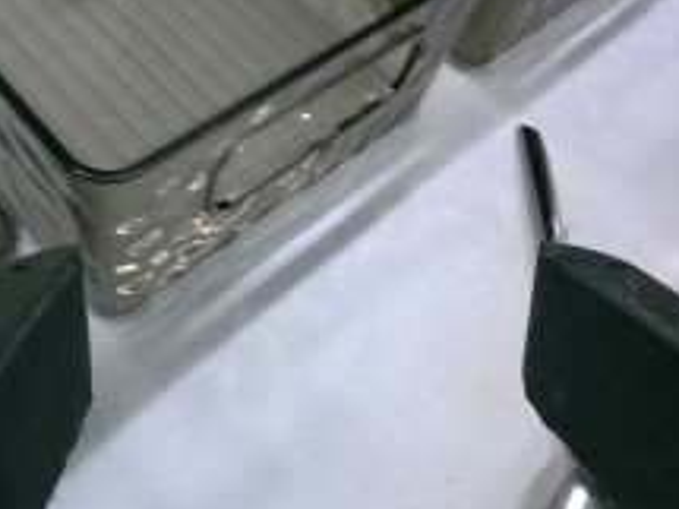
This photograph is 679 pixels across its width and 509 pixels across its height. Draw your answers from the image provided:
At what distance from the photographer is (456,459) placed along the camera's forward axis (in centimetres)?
20.9

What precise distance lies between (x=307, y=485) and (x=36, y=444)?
0.127 m

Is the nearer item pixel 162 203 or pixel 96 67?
pixel 162 203

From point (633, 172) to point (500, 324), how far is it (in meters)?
0.097

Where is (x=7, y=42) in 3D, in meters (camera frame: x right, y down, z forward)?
(-0.123, -0.079, 0.240)

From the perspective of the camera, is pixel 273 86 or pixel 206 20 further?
pixel 206 20

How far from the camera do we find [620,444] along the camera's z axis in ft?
0.288

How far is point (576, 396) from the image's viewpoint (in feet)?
0.312

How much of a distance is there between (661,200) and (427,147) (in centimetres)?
9.4

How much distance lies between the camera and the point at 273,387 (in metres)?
0.205

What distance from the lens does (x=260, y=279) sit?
0.726 feet

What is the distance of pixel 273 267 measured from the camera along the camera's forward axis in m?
0.225

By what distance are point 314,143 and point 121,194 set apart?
0.081 meters

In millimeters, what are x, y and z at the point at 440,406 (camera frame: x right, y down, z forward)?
(30, 46, 216)

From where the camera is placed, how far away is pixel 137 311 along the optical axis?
20.5 centimetres

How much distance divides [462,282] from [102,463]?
5.10 inches

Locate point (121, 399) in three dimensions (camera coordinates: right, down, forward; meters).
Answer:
(-0.063, 0.042, 0.192)

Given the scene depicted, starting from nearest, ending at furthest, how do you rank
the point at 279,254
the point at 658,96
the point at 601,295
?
the point at 601,295 < the point at 279,254 < the point at 658,96

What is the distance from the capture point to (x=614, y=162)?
0.935 feet

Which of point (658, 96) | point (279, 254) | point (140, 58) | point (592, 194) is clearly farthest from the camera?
point (658, 96)

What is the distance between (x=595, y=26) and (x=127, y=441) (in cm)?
27.2

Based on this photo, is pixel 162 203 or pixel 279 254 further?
pixel 279 254

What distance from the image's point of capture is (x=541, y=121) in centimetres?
28.7
